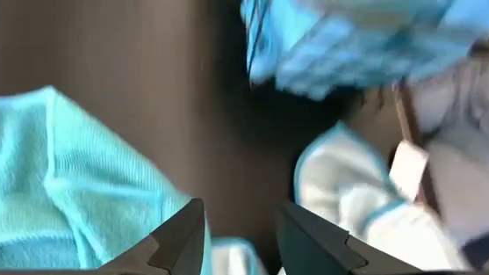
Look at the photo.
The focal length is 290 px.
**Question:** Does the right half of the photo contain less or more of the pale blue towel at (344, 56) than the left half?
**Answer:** more

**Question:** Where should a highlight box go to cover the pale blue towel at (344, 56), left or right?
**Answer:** right

